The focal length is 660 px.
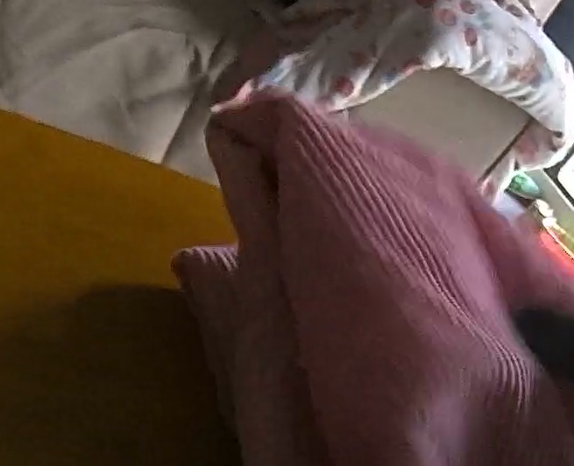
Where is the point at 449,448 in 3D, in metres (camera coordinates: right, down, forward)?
(0.032, 0.042, 0.122)

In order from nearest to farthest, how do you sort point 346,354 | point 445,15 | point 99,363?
point 346,354, point 99,363, point 445,15

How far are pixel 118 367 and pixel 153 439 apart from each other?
0.026 m

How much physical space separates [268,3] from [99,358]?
0.975 meters

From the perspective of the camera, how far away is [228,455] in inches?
7.00

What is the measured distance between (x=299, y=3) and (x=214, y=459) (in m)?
0.830

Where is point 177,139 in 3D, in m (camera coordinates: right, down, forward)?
(-0.135, -0.117, 0.802)

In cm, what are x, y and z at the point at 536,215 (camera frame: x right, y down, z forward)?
(115.1, -10.5, 291.9)

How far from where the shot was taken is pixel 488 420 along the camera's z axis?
5.08 inches

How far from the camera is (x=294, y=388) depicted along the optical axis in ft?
0.443

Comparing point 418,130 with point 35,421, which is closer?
point 35,421

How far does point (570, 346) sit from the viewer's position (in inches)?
6.13

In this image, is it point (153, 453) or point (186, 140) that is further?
point (186, 140)

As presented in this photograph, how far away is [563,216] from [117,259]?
3132 millimetres

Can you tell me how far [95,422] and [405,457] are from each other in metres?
0.087

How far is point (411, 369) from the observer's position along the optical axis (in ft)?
0.407

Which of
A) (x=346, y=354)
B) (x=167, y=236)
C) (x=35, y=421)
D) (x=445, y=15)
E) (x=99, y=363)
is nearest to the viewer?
(x=346, y=354)

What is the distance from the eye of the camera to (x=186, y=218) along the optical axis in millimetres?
266

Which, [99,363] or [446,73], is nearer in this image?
[99,363]

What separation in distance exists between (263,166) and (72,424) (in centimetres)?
8.0

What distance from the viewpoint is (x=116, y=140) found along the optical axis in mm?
787

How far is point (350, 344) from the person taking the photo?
130 millimetres

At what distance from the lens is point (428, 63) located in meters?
0.739
